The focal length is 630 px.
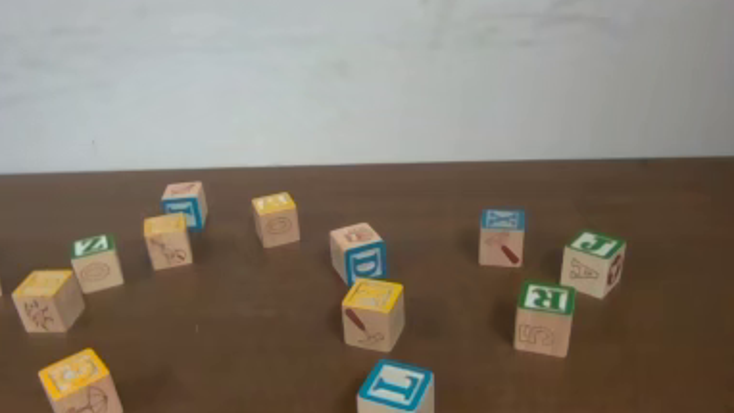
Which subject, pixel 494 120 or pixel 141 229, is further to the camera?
pixel 494 120

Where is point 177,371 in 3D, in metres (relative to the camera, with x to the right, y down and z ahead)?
(-0.117, 0.102, 0.378)

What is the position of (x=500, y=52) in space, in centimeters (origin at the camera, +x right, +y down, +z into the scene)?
(12.7, -14.6, 60.4)

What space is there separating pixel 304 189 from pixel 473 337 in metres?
0.274

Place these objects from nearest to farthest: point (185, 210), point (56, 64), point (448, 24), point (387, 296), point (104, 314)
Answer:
1. point (387, 296)
2. point (104, 314)
3. point (185, 210)
4. point (448, 24)
5. point (56, 64)

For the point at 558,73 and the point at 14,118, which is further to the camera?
the point at 14,118

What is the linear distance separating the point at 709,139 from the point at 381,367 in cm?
47.5

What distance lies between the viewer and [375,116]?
640mm

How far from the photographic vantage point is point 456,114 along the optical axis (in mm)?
634

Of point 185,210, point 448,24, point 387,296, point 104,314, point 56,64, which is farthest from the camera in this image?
point 56,64

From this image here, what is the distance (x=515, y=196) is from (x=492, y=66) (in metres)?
0.132

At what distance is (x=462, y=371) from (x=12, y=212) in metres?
0.479

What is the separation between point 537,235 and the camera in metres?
0.509

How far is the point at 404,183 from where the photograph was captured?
2.019 ft

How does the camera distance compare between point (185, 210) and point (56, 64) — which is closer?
point (185, 210)

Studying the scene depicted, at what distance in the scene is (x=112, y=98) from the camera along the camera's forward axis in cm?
64.7

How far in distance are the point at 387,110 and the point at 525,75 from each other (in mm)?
138

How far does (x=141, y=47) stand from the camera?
2.036 ft

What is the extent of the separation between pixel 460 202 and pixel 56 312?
34.2cm

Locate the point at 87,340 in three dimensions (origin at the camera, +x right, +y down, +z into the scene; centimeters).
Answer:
(-18.9, 9.1, 41.2)

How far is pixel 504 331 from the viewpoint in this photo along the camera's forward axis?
39.8cm

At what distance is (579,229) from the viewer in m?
0.512

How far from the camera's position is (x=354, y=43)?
1.992ft
